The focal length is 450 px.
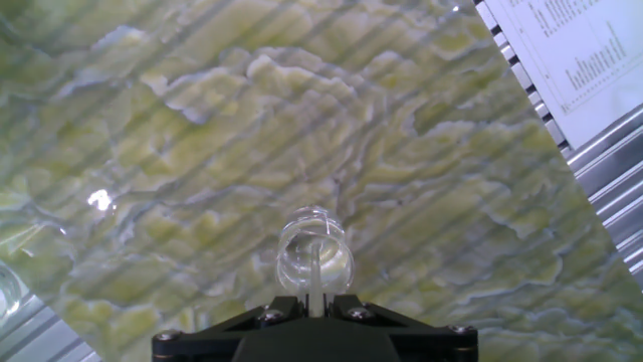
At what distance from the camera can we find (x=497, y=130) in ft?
1.723

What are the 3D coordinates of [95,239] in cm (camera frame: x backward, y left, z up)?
(-52.7, 26.4, -7.2)

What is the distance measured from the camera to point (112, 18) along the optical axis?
1.546 ft

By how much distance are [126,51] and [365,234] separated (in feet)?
1.094

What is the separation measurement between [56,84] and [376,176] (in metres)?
0.360

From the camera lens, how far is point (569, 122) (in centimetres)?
52.8

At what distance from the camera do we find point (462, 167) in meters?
0.533

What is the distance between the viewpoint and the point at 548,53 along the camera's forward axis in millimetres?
507

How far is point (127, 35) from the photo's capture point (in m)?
0.476

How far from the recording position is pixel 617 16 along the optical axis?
0.502 m

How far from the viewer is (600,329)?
1.968 ft

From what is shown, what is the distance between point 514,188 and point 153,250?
0.434 metres

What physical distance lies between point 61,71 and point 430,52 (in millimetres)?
394

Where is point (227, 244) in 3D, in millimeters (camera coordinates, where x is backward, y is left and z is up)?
(-538, 115, -80)

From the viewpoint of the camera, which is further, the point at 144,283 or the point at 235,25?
the point at 144,283

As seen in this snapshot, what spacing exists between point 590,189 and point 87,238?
59.7 cm

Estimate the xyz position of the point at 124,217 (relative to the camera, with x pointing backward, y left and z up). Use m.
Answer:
(-0.522, 0.230, -0.046)

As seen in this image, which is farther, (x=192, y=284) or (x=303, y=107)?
(x=192, y=284)

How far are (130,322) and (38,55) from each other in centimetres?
31.9

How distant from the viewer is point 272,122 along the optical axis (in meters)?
0.507
